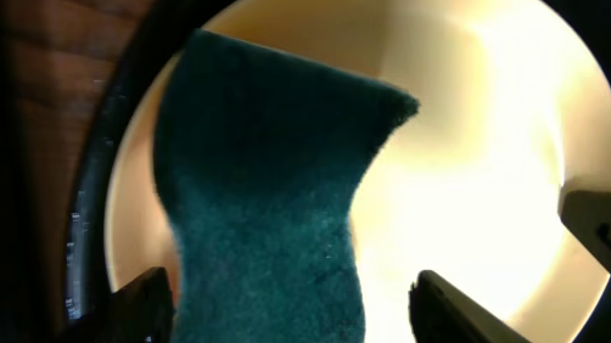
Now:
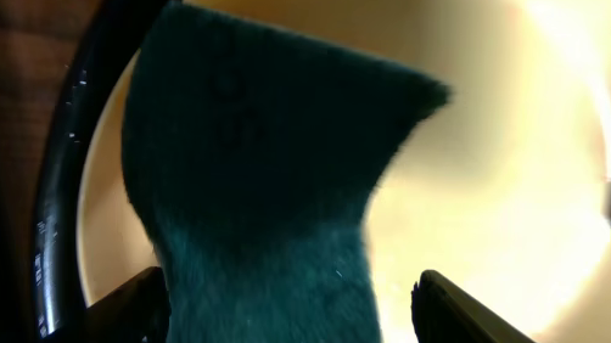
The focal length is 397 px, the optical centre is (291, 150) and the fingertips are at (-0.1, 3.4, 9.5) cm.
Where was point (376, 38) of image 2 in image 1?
[357, 59]
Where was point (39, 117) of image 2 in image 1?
[71, 124]
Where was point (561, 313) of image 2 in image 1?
[526, 301]
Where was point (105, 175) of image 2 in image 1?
[132, 173]
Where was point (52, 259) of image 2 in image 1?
[83, 245]
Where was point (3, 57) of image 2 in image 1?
[42, 72]
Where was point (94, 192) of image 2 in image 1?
[119, 191]
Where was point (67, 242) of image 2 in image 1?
[96, 231]
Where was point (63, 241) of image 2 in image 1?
[93, 230]
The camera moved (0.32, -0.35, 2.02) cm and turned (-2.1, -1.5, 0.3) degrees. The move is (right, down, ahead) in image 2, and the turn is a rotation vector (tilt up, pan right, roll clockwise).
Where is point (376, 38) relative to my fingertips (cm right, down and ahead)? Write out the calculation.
In image 1: (357, 59)
Lens distortion: small
Corrected for the turn = (357, 59) rotated by (2.1, 1.5, -0.3) degrees = (368, 43)
Parallax in x = 368 - 376 = -8 px, too small to triangulate
Estimated depth ≈ 12.3 cm
Right of the camera = (x - centre x) × depth / focal length = (376 - 291) × 12.3 / 397 = 2.6 cm
Down from the camera = (y - centre y) × depth / focal length = (38 - 150) × 12.3 / 397 = -3.5 cm
From the fingertips = (right, down, depth) - fingertips = (2.6, -3.5, 12.3) - (-0.1, 3.4, 9.5) = (2.7, -6.9, 2.8) cm
Between the fingers? no
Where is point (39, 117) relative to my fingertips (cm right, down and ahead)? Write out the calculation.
In image 1: (71, 124)
Lens distortion: small
Corrected for the turn = (71, 124) rotated by (2.1, 1.5, -0.3) degrees = (84, 111)
Parallax in x = 84 - 39 = 45 px
Pixels from centre = 84 - 291 = -207 px
Depth = (focal length × move right - pixels from centre × move ahead) / parallax = (397 × 0.32 - (-207) × 2.02) / 45 = (127.04 - (-418.14)) / 45 = 545.18 / 45 = 12.1 cm
Right of the camera = (x - centre x) × depth / focal length = (39 - 291) × 12.1 / 397 = -7.7 cm
Down from the camera = (y - centre y) × depth / focal length = (117 - 150) × 12.1 / 397 = -1.0 cm
From the fingertips = (right, down, depth) - fingertips = (-7.7, -1.0, 12.1) - (-0.1, 3.4, 9.5) = (-7.6, -4.4, 2.6) cm
Between the fingers? no
